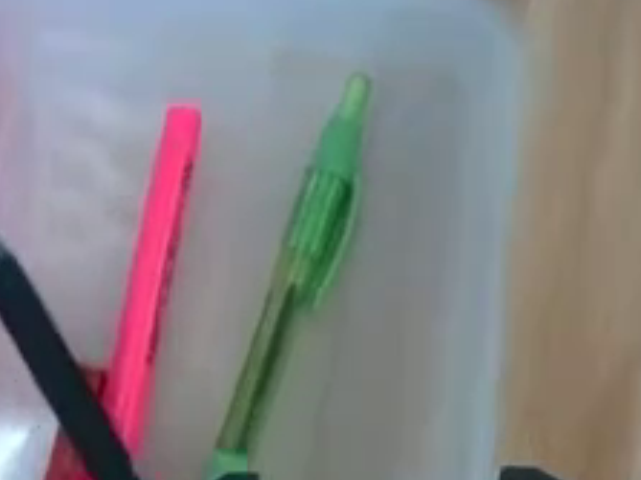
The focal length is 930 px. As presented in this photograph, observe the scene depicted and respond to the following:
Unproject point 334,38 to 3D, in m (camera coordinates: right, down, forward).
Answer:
(0.003, -0.048, 0.235)

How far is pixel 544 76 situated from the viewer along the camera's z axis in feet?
0.83

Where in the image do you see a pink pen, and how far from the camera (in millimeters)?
[125, 320], 215 millimeters

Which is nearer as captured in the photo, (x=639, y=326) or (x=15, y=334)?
(x=15, y=334)

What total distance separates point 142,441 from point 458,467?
7.3cm

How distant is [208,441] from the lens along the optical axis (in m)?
0.21

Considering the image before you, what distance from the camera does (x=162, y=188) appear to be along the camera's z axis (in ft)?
0.74

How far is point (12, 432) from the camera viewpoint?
0.21m

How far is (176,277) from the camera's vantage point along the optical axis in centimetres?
22.7

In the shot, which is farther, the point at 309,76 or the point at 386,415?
the point at 309,76

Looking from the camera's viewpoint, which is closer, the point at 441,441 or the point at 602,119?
the point at 441,441

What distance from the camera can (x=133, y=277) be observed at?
21.8 centimetres

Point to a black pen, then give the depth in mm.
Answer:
(61,392), 208 mm

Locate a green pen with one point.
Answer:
(294,260)

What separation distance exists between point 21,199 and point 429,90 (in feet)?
0.34

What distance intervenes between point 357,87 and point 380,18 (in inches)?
0.79

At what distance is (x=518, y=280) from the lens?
236 millimetres

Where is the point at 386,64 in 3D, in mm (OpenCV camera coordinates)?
(16, -43, 240)

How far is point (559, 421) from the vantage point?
226 millimetres

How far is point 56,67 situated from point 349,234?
84 mm
